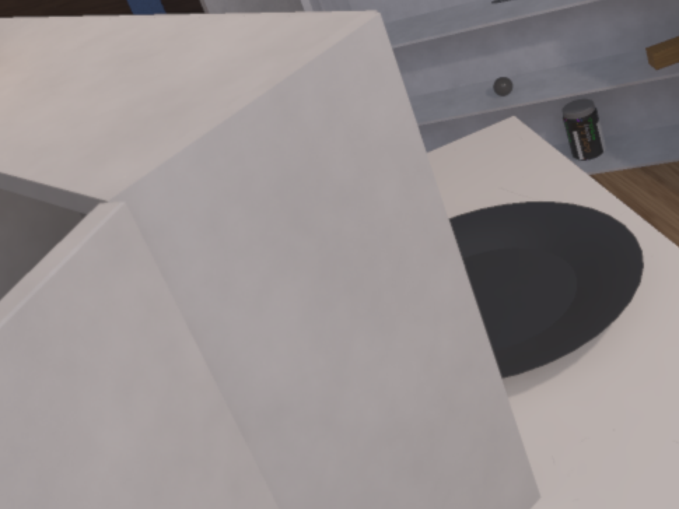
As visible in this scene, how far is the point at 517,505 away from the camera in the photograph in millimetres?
631

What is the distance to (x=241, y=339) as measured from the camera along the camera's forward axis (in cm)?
46.5

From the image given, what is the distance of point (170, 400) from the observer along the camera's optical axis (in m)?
0.423

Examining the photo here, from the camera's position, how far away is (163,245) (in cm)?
42.8

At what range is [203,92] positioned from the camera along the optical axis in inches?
18.88

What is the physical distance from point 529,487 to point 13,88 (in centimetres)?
39.9

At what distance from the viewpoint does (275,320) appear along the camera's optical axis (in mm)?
477

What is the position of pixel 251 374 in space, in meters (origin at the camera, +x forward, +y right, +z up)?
(0.473, -0.041, -0.056)

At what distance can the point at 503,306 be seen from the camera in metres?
0.819

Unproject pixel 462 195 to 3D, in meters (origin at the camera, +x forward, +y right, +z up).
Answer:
(0.999, 0.118, 0.057)

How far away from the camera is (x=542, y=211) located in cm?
89.7

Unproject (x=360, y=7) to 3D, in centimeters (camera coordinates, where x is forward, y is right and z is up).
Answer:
(235.0, 4.7, 56.6)

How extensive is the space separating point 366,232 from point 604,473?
9.96 inches

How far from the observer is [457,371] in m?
0.571
